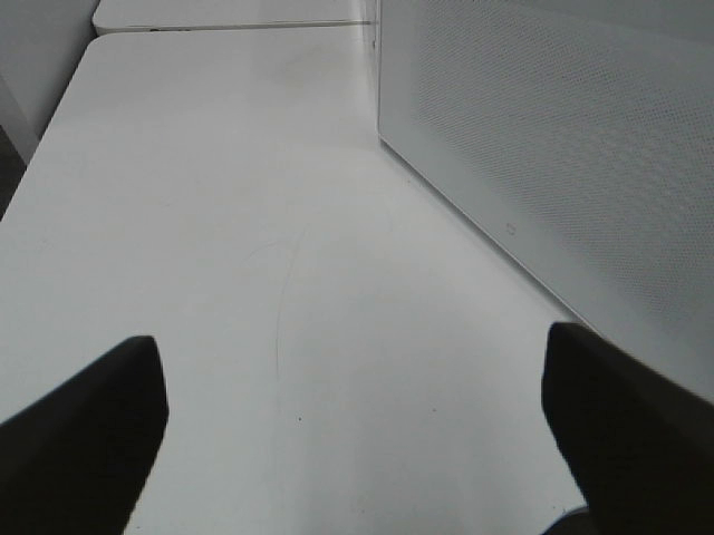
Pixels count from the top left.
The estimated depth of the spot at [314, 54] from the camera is 0.666 m.
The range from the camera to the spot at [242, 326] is 0.413 m.
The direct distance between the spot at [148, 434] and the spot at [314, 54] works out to 0.615 m.
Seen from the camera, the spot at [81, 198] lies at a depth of 0.510 m.
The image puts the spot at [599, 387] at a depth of 0.098 m.
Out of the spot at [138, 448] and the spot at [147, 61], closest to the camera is the spot at [138, 448].
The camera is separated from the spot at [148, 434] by 0.112 m.
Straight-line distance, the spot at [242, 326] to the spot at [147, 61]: 0.411 m.
